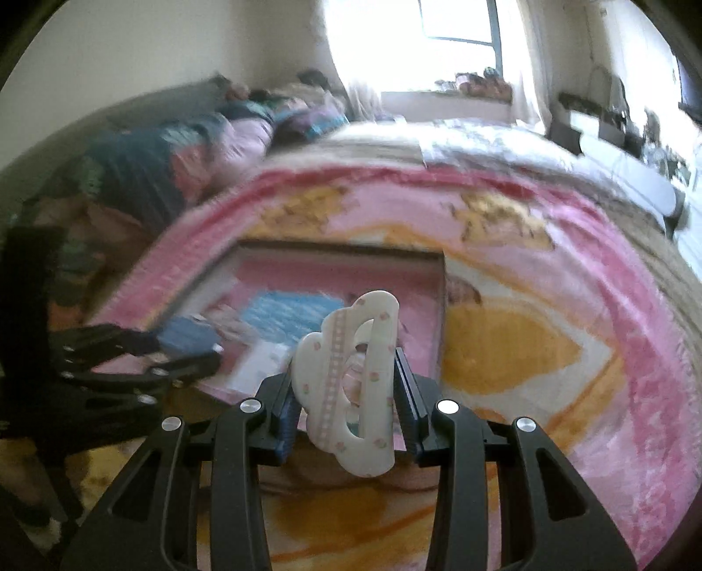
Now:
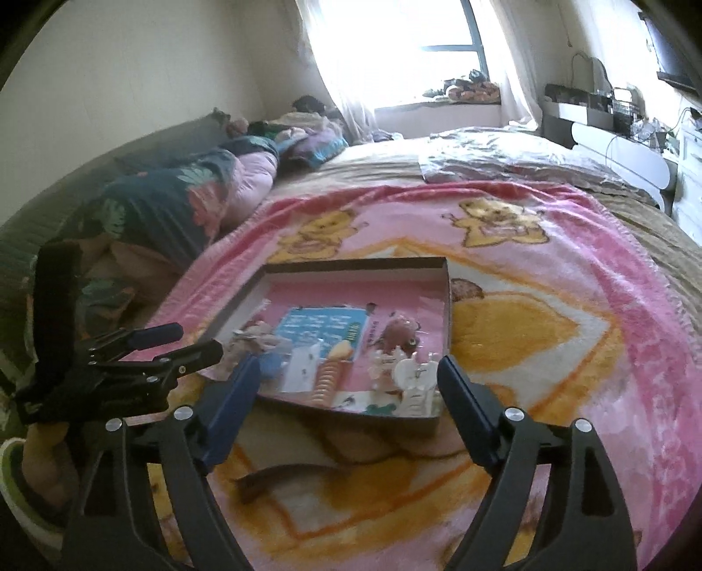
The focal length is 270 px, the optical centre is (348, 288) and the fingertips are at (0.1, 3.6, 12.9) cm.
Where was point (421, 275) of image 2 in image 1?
[414, 267]
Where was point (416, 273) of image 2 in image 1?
[407, 265]
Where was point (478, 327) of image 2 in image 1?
[473, 337]
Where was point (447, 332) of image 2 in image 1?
[438, 340]
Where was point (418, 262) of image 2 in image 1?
[411, 252]
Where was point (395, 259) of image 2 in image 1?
[385, 247]
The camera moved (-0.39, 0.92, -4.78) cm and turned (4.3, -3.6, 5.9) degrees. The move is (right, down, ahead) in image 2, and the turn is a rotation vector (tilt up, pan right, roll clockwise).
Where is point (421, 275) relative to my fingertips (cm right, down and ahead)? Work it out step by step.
Match in image 1: (414, 267)
Lens distortion: too large to triangulate
Depth ≈ 36.2 cm
Right of the camera ≈ 10.1 cm
Down from the camera ≈ -1.8 cm
From the fingertips = (right, down, depth) - fingertips = (10.1, -1.8, 36.2) - (0.1, 3.6, 12.9) = (10.0, -5.4, 23.3) cm
If I closed now, would that point be between the fingertips? no
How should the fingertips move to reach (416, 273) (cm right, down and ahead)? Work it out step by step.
Match in image 1: (407, 265)
Lens distortion: small
Without the rotation = (407, 265) rotated by (-4.3, 3.6, -5.9) degrees = (423, 278)
Shift in x = 423 - 416 = 7 px, too small to triangulate
Depth ≈ 36.4 cm
Right of the camera ≈ 9.4 cm
Down from the camera ≈ -2.0 cm
From the fingertips = (right, down, depth) - fingertips = (9.4, -2.0, 36.4) - (0.1, 3.6, 12.9) = (9.3, -5.6, 23.5) cm
If I closed now, would that point be between the fingertips? no
